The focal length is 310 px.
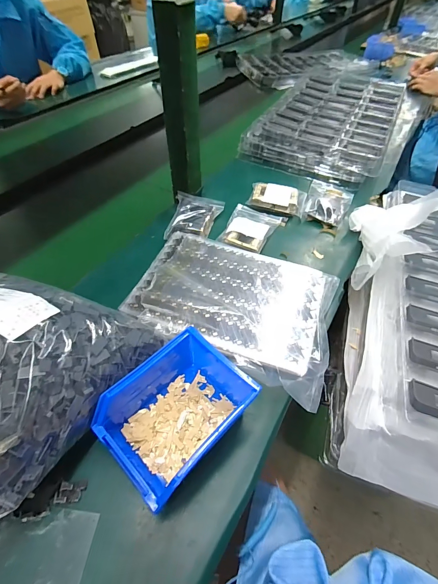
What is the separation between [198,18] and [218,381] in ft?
6.850

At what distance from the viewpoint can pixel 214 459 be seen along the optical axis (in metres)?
0.324

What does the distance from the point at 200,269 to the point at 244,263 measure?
71 millimetres

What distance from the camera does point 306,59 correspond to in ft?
4.563

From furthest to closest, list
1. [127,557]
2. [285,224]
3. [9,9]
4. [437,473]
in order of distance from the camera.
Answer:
[9,9]
[285,224]
[437,473]
[127,557]

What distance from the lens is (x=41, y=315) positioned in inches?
11.64

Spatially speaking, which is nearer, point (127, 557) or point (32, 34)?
point (127, 557)

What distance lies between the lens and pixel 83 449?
0.315 metres

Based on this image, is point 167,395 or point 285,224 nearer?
point 167,395

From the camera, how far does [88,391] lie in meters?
0.295

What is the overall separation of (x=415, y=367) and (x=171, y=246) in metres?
0.385

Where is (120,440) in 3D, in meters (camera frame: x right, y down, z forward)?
(-0.102, 0.154, 0.319)

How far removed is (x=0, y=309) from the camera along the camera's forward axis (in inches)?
10.95

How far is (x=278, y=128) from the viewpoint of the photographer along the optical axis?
73.4cm

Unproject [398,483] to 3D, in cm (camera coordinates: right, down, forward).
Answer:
(19.0, 20.2, 32.5)

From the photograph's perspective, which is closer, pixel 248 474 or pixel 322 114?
pixel 248 474

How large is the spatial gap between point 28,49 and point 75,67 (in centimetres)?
16.3

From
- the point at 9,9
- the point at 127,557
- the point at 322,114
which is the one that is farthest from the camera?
the point at 9,9

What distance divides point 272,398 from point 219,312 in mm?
131

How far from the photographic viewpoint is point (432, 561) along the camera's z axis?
83.2 centimetres

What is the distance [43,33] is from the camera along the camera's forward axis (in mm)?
1168

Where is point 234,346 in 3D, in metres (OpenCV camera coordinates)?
(0.019, 0.070, 0.391)

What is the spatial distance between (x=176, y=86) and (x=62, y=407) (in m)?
0.445
